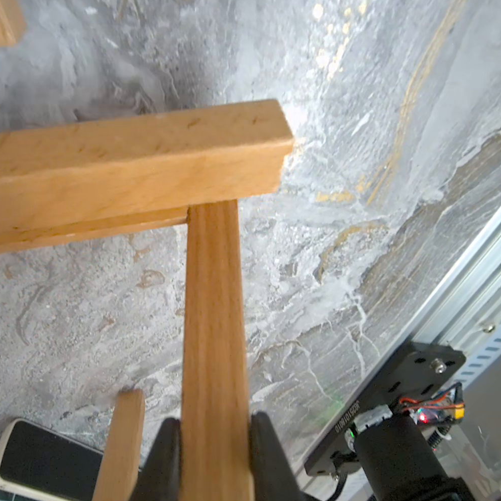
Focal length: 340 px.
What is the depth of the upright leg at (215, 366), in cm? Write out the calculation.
Actual size ≈ 1.8 cm
Endpoints: (183, 366), (246, 366)
Size in the image = 246 - 183 = 63 px
Depth = focal length × actual size / size in the image = 340 × 1.8 / 63 = 9.7 cm
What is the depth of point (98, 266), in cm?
18.6
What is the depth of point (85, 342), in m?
0.215
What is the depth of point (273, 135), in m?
0.108
